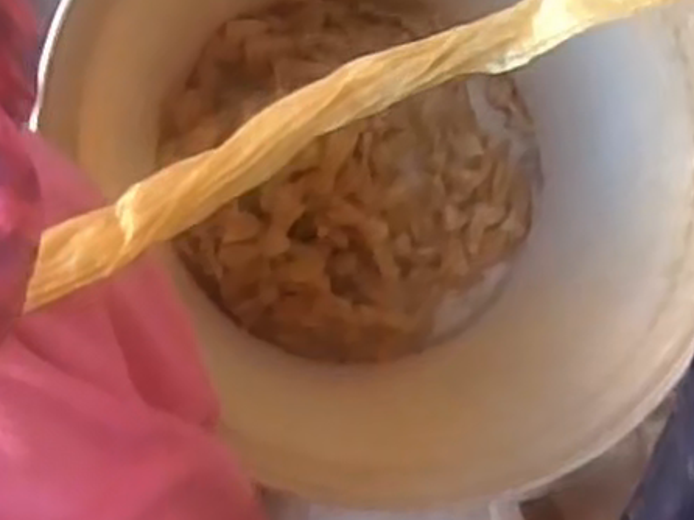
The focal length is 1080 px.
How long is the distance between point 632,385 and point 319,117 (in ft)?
0.73

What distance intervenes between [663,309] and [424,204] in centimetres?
29.5

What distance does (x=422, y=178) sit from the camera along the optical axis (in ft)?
2.53

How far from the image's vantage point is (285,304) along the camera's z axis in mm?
739

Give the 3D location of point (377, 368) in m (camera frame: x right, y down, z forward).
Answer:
(0.021, 0.071, 0.728)

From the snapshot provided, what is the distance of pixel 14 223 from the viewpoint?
0.24 metres

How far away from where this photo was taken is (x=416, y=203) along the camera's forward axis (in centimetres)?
77.3

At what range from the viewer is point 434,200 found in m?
0.77

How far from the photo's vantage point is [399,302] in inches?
30.06

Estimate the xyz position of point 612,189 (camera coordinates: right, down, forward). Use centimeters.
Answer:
(15.5, -4.1, 62.3)

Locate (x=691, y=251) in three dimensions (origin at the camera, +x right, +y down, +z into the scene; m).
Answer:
(0.159, -0.004, 0.494)

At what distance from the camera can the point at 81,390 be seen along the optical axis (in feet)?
1.15

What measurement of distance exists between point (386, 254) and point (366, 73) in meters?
0.41

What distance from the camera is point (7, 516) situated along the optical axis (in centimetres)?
32.9

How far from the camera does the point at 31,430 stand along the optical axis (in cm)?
33.4
